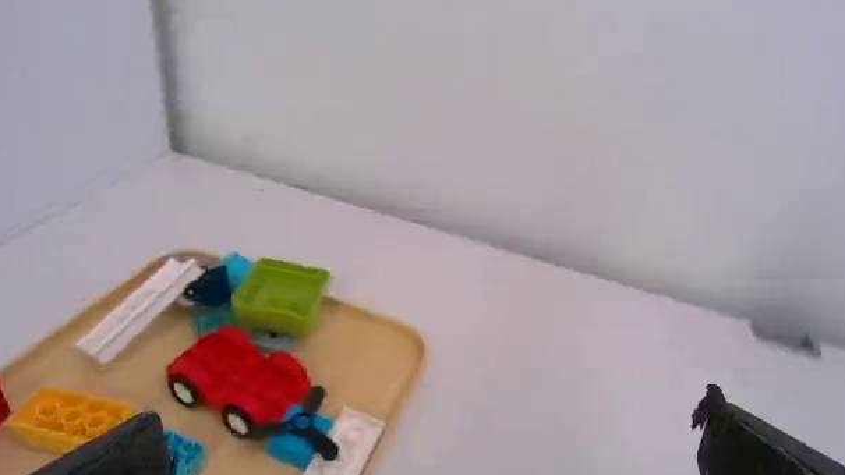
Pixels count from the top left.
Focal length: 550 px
How far are you from the red wheeled vehicle? Measure from the fingertips. (in meters)

The fingertips are 0.336 m from the red wheeled vehicle.

Work out how far the gripper fingertips are from the small yellow block. (in meters)

Something like 0.354 m.

I'd like the distance from the camera to the adjoining white brick near [356, 432]. (in meters)

The depth is 0.381 m.

